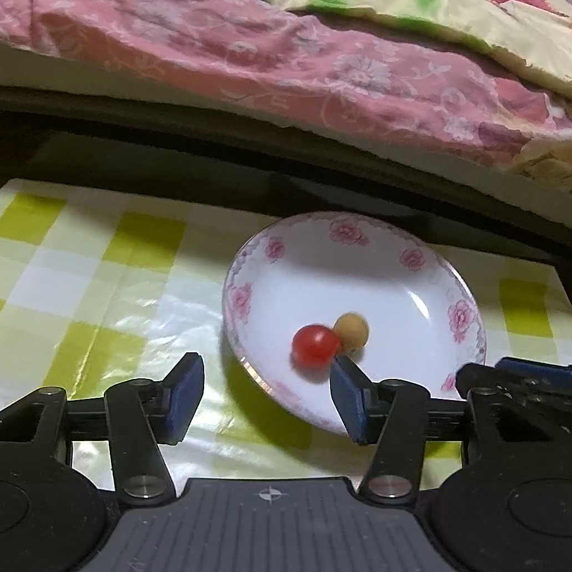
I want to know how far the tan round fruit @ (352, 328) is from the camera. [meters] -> Its depth is about 0.260 m.
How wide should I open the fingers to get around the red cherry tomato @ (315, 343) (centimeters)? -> About 3.0 cm, judging by the image.
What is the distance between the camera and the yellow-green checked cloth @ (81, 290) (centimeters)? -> Approximately 27.4 cm.
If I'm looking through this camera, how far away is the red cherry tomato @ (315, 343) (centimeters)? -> Roughly 24.7 cm from the viewpoint.
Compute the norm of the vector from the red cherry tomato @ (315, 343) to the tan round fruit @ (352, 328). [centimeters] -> Close to 2.9 cm.
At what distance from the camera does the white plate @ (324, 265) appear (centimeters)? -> It's about 31.9 cm away.
